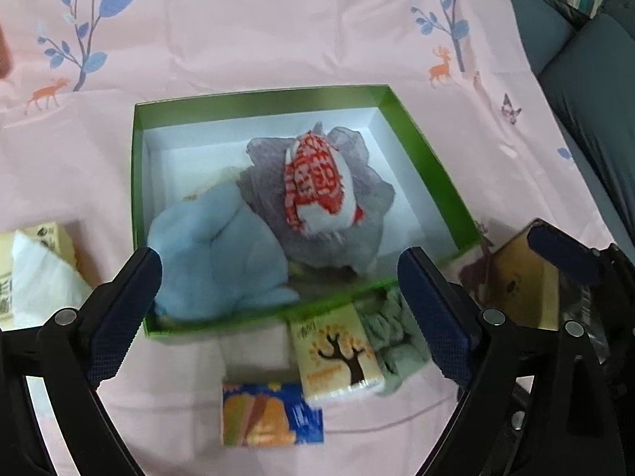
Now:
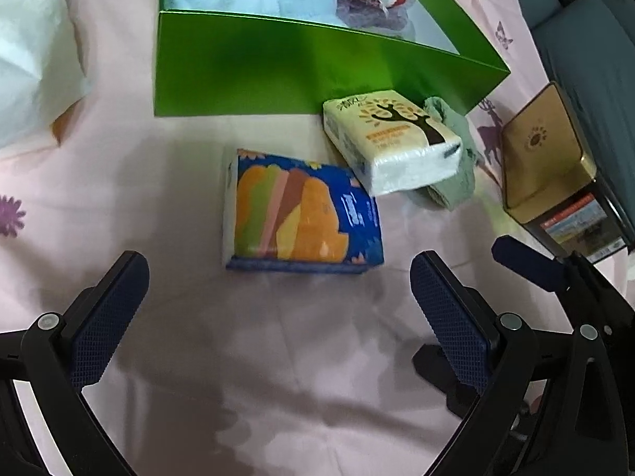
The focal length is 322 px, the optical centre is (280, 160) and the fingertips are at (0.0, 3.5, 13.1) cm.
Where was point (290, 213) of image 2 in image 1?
[255, 424]
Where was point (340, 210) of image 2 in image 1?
[291, 417]
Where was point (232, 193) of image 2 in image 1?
[221, 409]
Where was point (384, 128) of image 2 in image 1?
[322, 368]
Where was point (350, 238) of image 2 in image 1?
[297, 433]
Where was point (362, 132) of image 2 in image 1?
[305, 371]
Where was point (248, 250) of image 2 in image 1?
[231, 443]
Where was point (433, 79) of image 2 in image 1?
[389, 286]
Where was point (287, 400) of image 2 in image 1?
out of view
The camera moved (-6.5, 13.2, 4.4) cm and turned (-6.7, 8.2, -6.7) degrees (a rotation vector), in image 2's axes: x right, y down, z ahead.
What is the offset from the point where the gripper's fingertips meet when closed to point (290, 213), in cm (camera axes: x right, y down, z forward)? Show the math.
Match in image 1: (255, 424)
Lens distortion: too large to triangulate
Estimated depth ≈ 13.3 cm
Right of the camera = (x - centre x) × depth / focal length = (290 - 280) × 13.3 / 322 = 0.4 cm
Down from the camera = (y - centre y) × depth / focal length = (213 - 160) × 13.3 / 322 = 2.2 cm
From the fingertips = (right, down, depth) - fingertips = (0.4, 2.2, 13.3) - (0.0, 3.5, 13.1) = (0.4, -1.3, 0.2) cm
Between the fingers? maybe
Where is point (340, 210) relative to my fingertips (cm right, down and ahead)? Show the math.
Match in image 1: (291, 417)
Lens distortion: too large to triangulate
Estimated depth ≈ 14.3 cm
Right of the camera = (x - centre x) × depth / focal length = (340 - 280) × 14.3 / 322 = 2.7 cm
Down from the camera = (y - centre y) × depth / focal length = (210 - 160) × 14.3 / 322 = 2.2 cm
From the fingertips = (right, down, depth) - fingertips = (2.7, 2.2, 14.3) - (0.0, 3.5, 13.1) = (2.7, -1.3, 1.2) cm
Between the fingers? no
